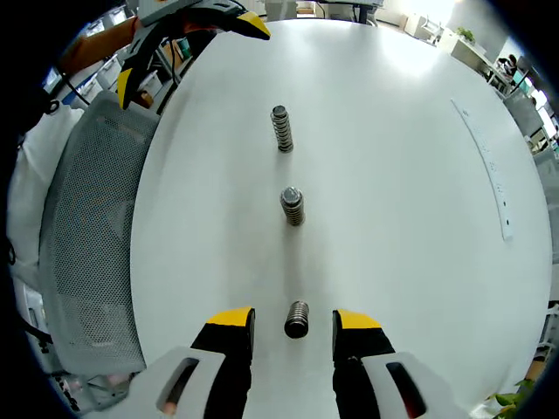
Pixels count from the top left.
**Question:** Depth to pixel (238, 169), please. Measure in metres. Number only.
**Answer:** 0.188

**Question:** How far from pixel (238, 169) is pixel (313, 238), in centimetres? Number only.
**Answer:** 10.7

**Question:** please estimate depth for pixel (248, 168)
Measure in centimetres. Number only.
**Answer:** 18.7

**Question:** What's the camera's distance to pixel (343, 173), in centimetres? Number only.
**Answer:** 17.7

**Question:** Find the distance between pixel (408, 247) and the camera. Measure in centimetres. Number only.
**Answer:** 15.5

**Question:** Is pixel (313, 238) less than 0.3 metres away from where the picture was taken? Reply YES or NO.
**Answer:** YES.

